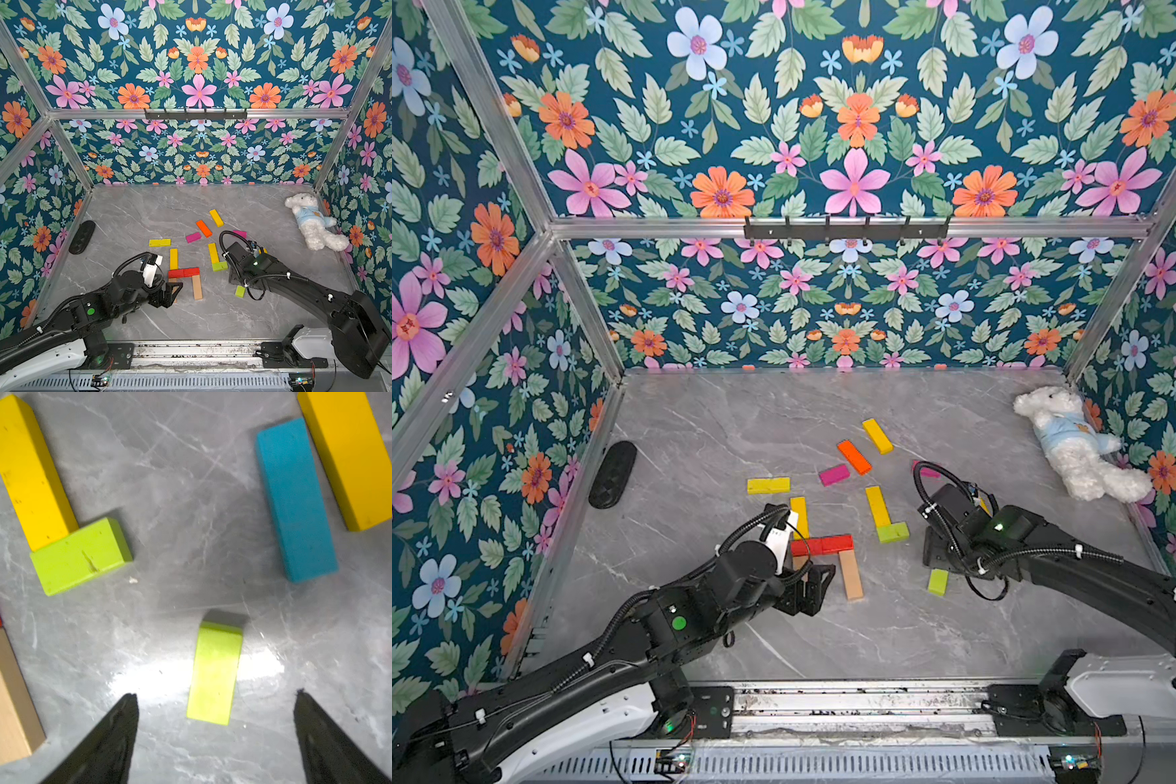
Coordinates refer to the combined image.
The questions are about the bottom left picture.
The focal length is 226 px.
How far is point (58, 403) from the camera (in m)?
0.158
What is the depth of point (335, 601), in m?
0.155
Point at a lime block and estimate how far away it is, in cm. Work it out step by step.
Position in the image: (213, 674)
Endpoints: (193, 669), (236, 676)
Span in pixels = √((236 − 193)² + (676 − 669)²) = 44 px
Actual span ≈ 2.9 cm
Distance from the camera = focal length × actual span / span in pixels = 226 × 2.9 / 44 = 14.9 cm
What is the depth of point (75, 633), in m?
0.172
